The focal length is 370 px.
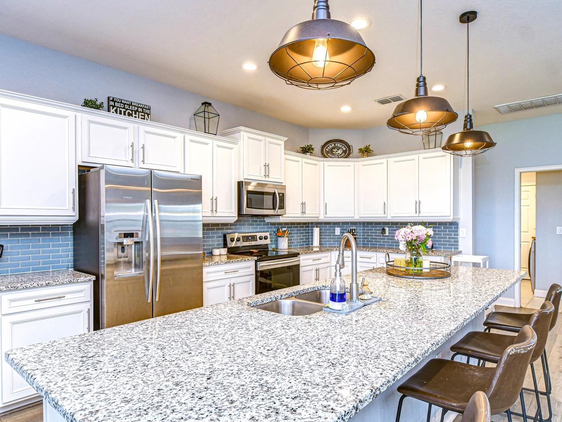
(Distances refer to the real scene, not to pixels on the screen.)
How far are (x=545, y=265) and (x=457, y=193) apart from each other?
262 cm

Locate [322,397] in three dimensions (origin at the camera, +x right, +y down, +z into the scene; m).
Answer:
(0.11, 0.48, 0.96)

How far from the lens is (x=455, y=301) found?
201 centimetres

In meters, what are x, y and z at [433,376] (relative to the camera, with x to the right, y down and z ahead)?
(0.68, 0.73, 1.64)

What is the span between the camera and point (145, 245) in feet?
10.0

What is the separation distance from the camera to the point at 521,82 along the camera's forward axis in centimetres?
378

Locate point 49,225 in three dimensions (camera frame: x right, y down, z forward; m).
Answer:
(-1.86, 0.11, 3.08)

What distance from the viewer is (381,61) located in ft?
11.0

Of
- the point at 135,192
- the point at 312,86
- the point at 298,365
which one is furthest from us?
the point at 135,192

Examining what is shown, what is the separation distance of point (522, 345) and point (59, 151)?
10.5ft

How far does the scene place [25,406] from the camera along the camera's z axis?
8.80 feet

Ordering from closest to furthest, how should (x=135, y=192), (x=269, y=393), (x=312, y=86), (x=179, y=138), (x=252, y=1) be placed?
(x=269, y=393)
(x=312, y=86)
(x=252, y=1)
(x=135, y=192)
(x=179, y=138)

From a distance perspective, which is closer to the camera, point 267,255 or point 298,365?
point 298,365

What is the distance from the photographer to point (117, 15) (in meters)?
2.67

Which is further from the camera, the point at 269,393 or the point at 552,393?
the point at 552,393

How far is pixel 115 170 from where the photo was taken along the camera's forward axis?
9.59ft

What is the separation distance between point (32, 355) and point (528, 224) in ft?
28.5

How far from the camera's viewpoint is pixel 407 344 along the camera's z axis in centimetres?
136

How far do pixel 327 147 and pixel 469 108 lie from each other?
2.08 metres

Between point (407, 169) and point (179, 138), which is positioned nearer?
point (179, 138)

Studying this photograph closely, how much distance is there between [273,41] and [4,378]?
3077 millimetres

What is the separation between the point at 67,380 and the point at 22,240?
2.44m

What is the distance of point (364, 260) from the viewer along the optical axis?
519 centimetres
